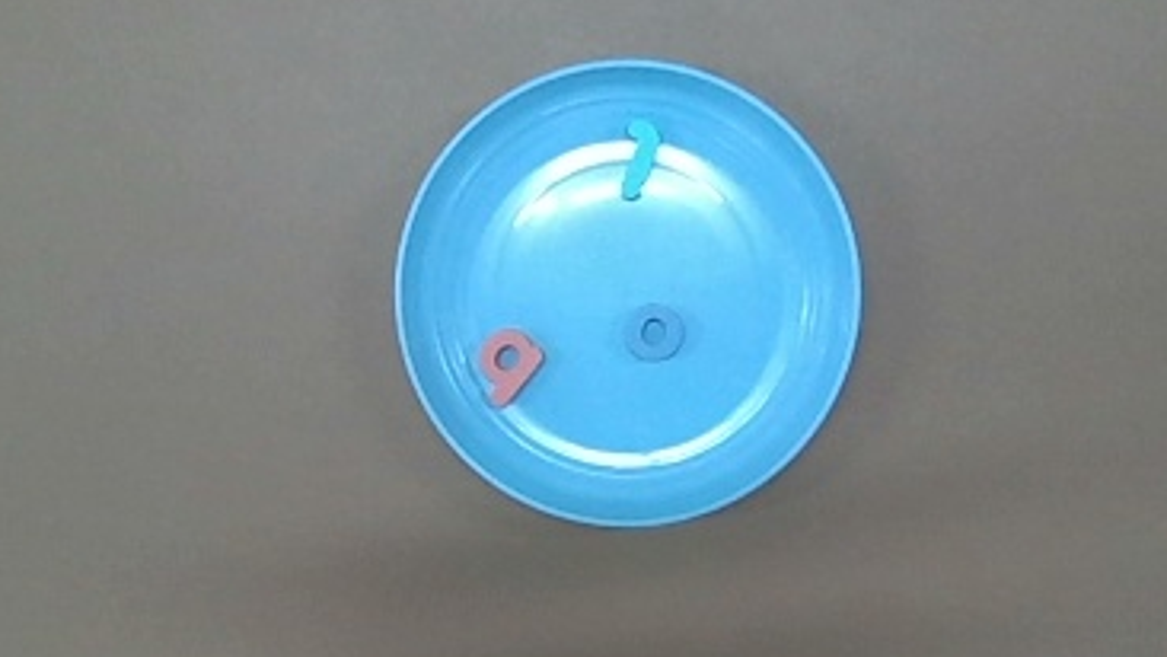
> How wide should I open the fingers to get around the blue plate (millimeters)?
198 millimeters
> Along the viewing direction, how far away is the blue plate (millimeters)?
533 millimeters
